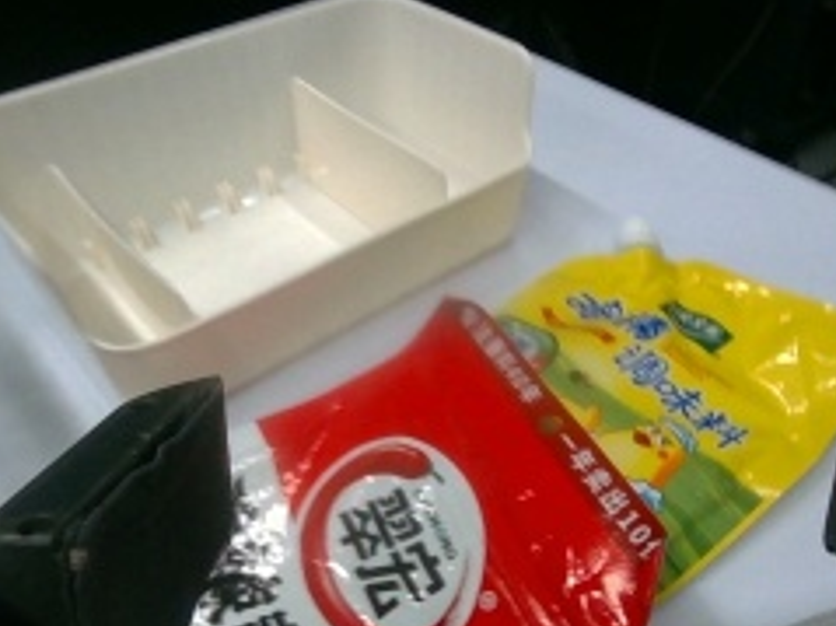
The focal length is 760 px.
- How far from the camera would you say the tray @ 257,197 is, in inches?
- It's 16.7 in away.
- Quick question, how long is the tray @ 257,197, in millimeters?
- 248 mm.
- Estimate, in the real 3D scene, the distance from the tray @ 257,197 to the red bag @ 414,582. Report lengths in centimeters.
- Estimated: 26.9 cm.
